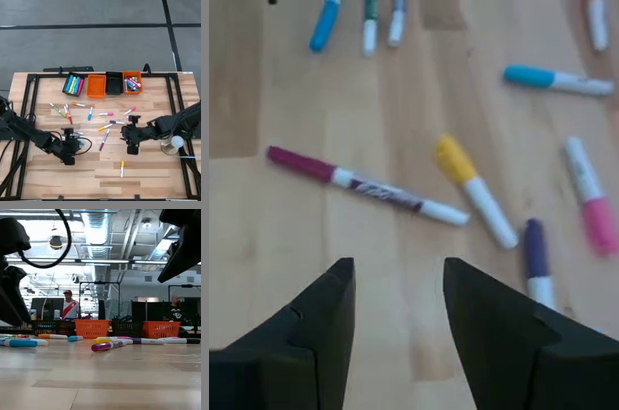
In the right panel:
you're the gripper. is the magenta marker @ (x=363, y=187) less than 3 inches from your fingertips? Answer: no
